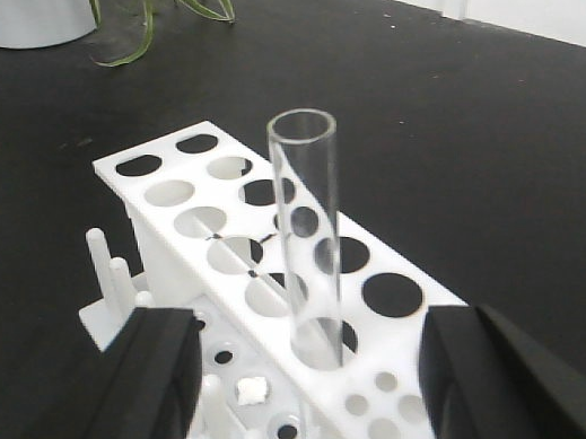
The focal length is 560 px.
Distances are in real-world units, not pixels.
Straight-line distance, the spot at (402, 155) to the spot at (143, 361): 395mm.
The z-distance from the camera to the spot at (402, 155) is 464mm.
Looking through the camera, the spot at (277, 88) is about 566mm away.
